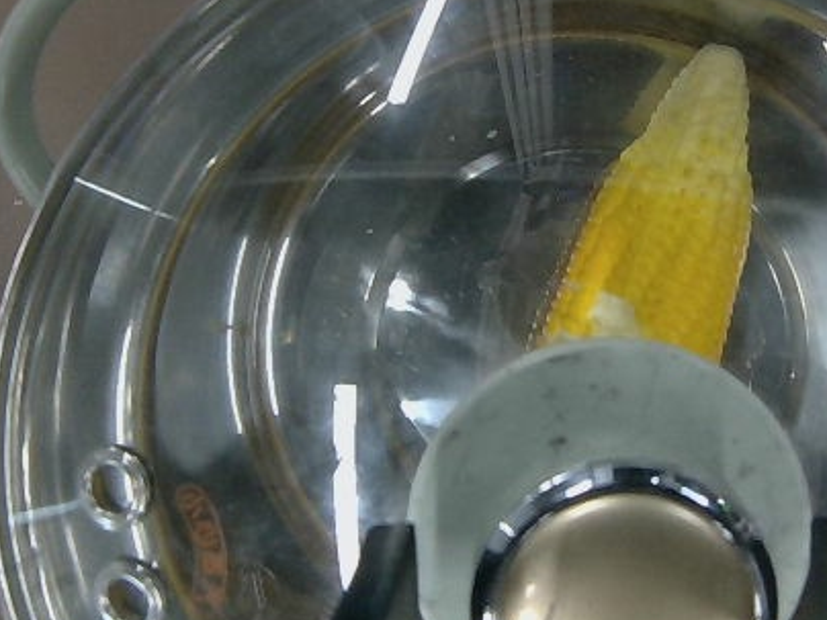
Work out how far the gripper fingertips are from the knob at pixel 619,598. Approximately 2.3 cm
